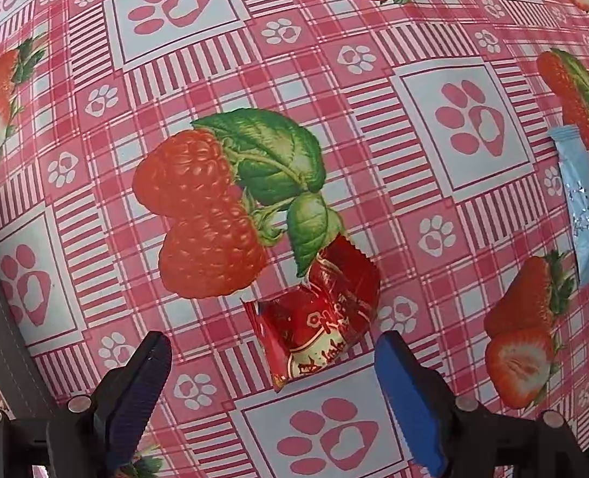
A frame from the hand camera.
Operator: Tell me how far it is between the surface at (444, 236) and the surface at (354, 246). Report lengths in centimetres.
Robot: about 4.3 centimetres
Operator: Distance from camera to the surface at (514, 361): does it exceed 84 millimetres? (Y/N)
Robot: Y
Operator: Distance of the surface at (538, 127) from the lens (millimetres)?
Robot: about 142 millimetres
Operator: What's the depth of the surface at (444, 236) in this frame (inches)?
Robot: about 5.2 inches
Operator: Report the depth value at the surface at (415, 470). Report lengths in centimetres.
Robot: about 12.7 centimetres
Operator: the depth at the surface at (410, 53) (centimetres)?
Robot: about 13.7 centimetres
